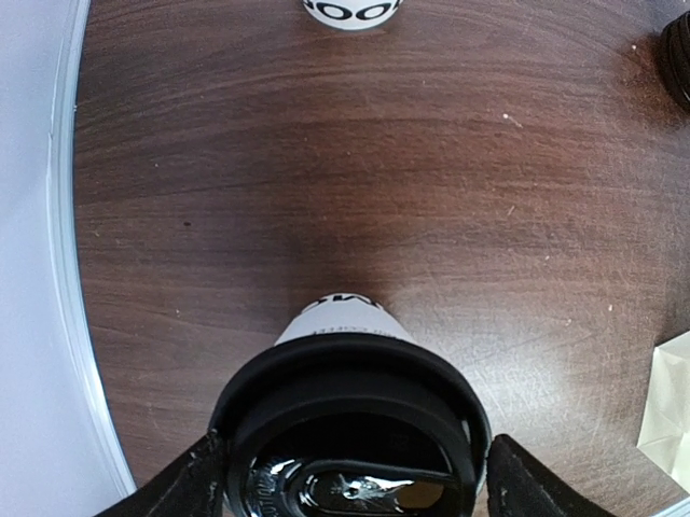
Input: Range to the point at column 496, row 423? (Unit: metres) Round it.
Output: Its depth is about 0.22 m.
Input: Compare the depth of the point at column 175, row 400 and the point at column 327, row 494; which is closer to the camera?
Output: Should be the point at column 327, row 494.
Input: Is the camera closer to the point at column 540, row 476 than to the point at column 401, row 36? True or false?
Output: true
